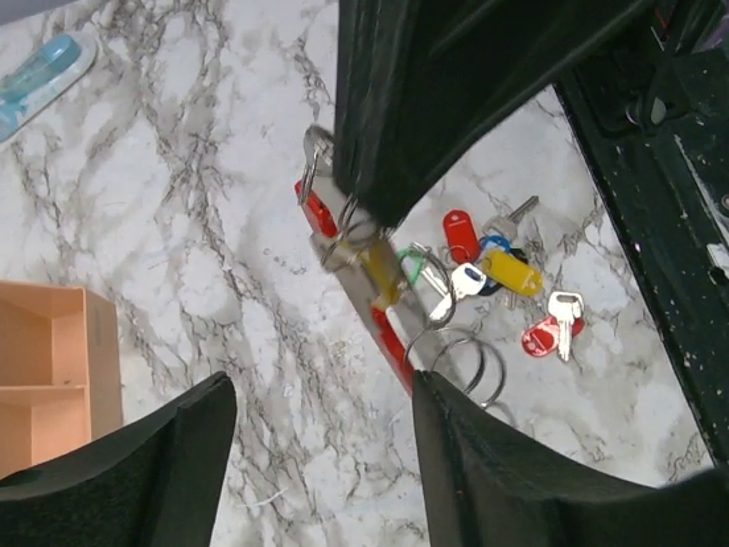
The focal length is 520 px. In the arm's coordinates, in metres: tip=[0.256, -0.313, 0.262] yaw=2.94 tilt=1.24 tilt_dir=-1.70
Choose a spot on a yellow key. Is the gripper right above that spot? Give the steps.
Yellow key: pixel (499, 266)
Where the gripper would land: (403, 459)
Offset right in the picture ≈ 0.080 m
Offset up in the picture ≈ 0.138 m
Picture right, in the arm's axes = (cos(yaw), sin(yaw)) = (cos(2.94), sin(2.94)) = (-0.980, 0.200)
Picture up, in the arm's axes = (-sin(yaw), cos(yaw)) = (-0.200, -0.980)
Move = offset right · picture right + offset up · picture up = 0.080 · (-0.980, 0.200) + 0.138 · (-0.200, -0.980) = (-0.106, -0.119) m
Target = tip + move = (0.256, -0.313) + (-0.106, -0.119) = (0.150, -0.432) m
Length of the move = √((-0.106)² + (-0.119)²) = 0.159 m
Lined up (within 0.02 m)? 0.159 ≥ 0.02, so no
